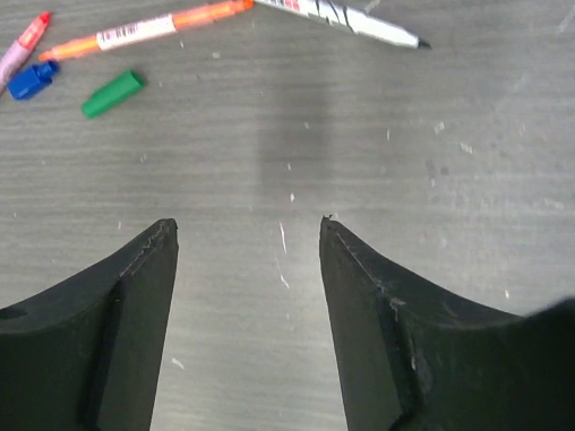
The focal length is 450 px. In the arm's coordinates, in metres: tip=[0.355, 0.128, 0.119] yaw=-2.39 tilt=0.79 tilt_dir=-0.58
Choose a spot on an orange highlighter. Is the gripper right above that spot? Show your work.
Orange highlighter: at (142, 31)
Spot straight below the gripper: (292, 183)
Gap right in the picture ≈ -0.084 m
Gap up in the picture ≈ 0.086 m
Picture right, in the arm's axes = (cos(yaw), sin(yaw)) = (cos(-2.39), sin(-2.39)) = (-0.731, -0.683)
Picture up, in the arm's axes = (-sin(yaw), cos(yaw)) = (0.683, -0.731)
Move = gap right · picture right + gap up · picture up = -0.084 · (-0.731, -0.683) + 0.086 · (0.683, -0.731) = (0.120, -0.005) m
Goal = tip + move = (0.355, 0.128) + (0.120, -0.005) = (0.475, 0.123) m
Distance to move = √(0.120² + (-0.005)²) = 0.120 m
Lined up (within 0.02 m)? 0.120 ≥ 0.02, so no
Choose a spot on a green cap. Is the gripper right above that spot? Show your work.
Green cap: at (127, 83)
Spot straight below the gripper: (292, 183)
Gap right in the picture ≈ -0.094 m
Gap up in the picture ≈ 0.058 m
Picture right, in the arm's axes = (cos(yaw), sin(yaw)) = (cos(-2.39), sin(-2.39)) = (-0.731, -0.683)
Picture up, in the arm's axes = (-sin(yaw), cos(yaw)) = (0.683, -0.731)
Move = gap right · picture right + gap up · picture up = -0.094 · (-0.731, -0.683) + 0.058 · (0.683, -0.731) = (0.108, 0.022) m
Goal = tip + move = (0.355, 0.128) + (0.108, 0.022) = (0.463, 0.150) m
Distance to move = √(0.108² + 0.022²) = 0.110 m
Lined up (within 0.02 m)? 0.110 ≥ 0.02, so no
